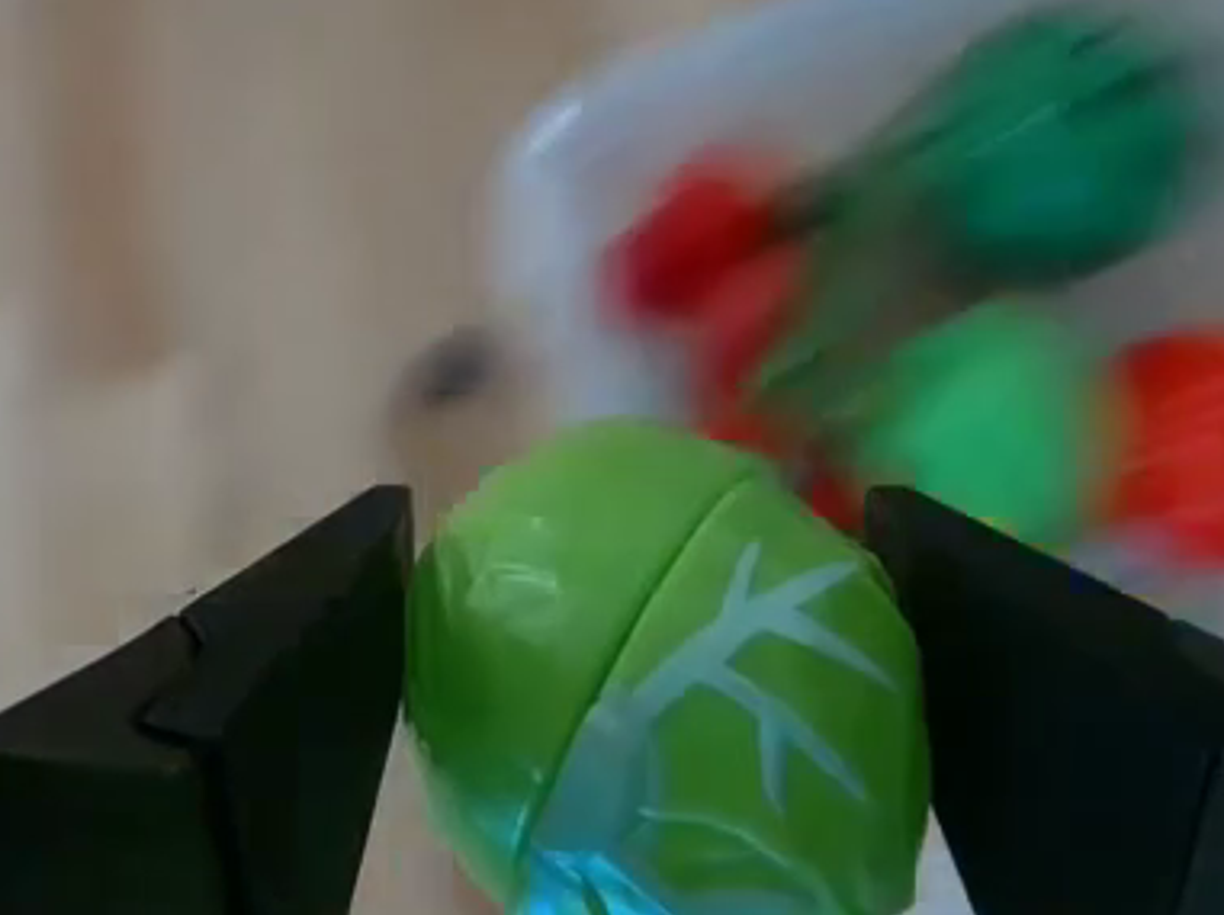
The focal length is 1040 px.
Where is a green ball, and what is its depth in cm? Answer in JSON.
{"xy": [660, 672], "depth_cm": 8.2}
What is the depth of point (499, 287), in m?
0.258
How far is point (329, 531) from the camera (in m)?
0.092
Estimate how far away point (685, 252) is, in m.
0.245
